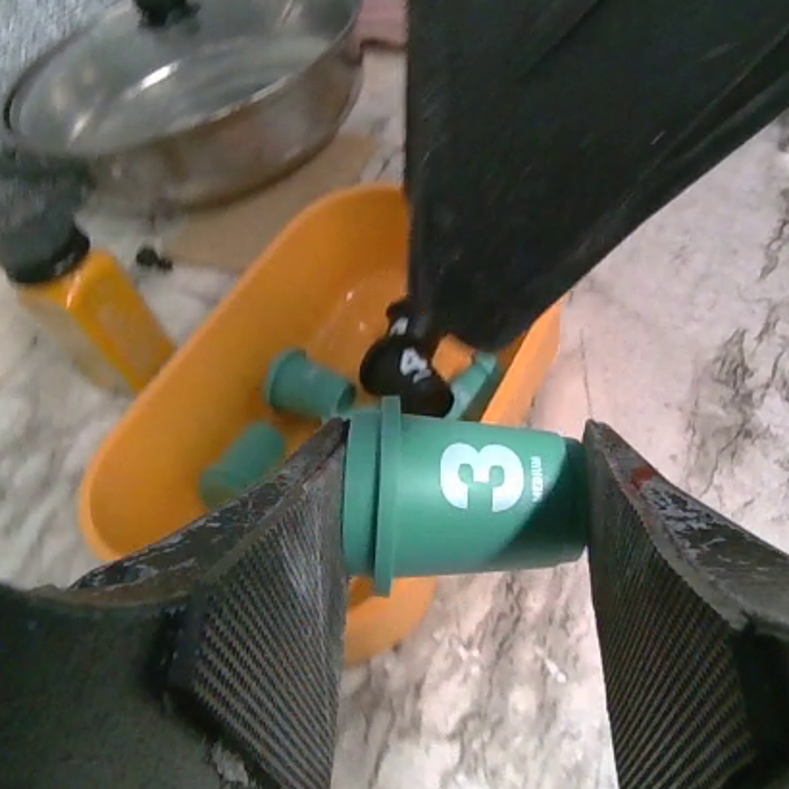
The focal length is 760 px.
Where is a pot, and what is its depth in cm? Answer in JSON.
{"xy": [206, 85], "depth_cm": 61.9}
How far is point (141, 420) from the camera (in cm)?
34.5
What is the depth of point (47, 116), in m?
0.546
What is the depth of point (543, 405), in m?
0.395
